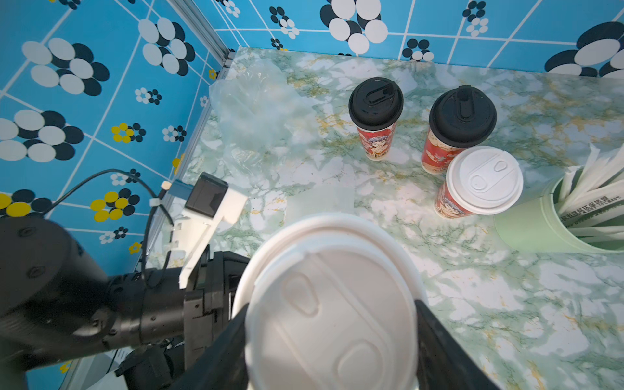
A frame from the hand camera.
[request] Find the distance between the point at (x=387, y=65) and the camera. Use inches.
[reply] Approx. 22.3 inches
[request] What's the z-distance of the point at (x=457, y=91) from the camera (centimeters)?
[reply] Approx. 31.9 centimeters
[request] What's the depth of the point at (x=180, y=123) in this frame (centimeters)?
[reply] Approx. 65.8 centimeters
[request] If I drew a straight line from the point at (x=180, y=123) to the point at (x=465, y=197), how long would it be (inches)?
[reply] Approx. 29.6 inches
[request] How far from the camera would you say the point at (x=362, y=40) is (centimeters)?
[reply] Approx. 54.4 centimeters
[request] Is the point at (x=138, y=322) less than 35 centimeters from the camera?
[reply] Yes
